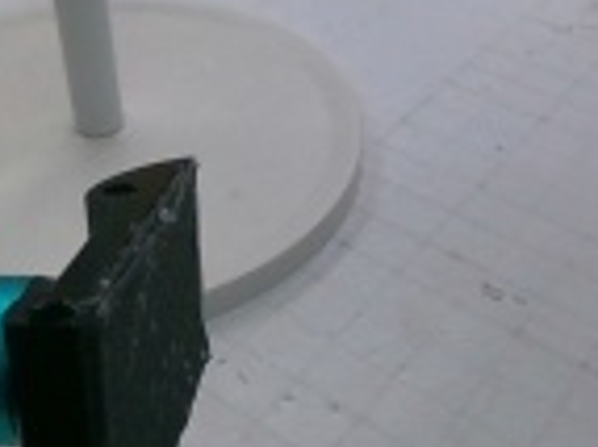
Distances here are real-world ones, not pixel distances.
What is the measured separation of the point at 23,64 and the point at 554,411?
26.2cm

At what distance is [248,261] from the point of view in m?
0.31

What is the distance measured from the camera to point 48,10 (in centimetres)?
42.9

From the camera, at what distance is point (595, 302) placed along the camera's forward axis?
30.8cm

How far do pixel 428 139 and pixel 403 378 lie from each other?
126 mm

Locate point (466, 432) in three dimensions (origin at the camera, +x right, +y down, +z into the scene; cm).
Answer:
(5.0, 6.2, 26.9)

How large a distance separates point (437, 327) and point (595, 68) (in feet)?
0.61

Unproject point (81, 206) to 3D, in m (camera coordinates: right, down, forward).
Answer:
(-0.076, -0.006, 0.326)

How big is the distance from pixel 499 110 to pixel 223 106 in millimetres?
120

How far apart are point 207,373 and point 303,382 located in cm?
3.0

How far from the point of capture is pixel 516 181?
1.168 ft

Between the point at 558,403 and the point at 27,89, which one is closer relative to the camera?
the point at 558,403

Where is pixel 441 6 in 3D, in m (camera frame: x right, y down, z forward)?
(0.074, -0.113, 0.462)

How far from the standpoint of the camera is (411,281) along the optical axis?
314mm

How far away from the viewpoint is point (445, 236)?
33.2cm

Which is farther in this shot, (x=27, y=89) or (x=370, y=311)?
(x=27, y=89)

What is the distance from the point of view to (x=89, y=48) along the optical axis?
333 millimetres

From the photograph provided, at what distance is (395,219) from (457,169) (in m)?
0.04

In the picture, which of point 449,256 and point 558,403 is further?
point 449,256

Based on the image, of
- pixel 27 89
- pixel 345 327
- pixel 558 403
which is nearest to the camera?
pixel 558 403

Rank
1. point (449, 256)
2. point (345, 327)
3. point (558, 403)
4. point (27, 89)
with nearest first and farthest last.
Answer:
point (558, 403) → point (345, 327) → point (449, 256) → point (27, 89)

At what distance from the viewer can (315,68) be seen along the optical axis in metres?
0.39

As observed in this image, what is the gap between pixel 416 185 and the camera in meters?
0.35
